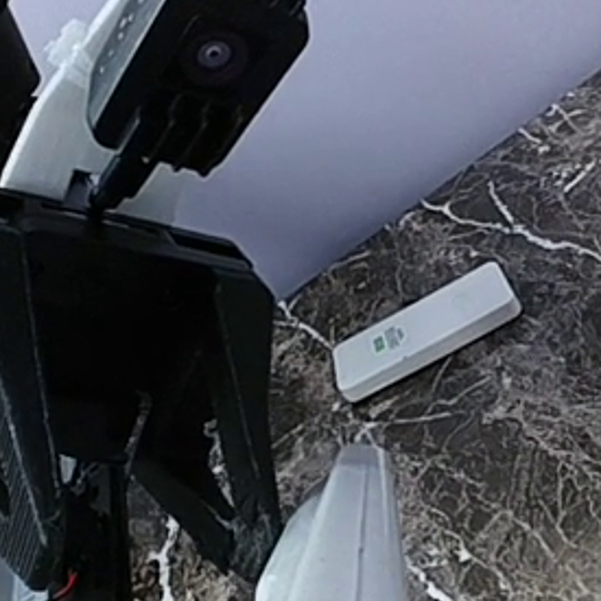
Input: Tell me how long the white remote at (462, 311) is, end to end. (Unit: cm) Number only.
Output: 13.5
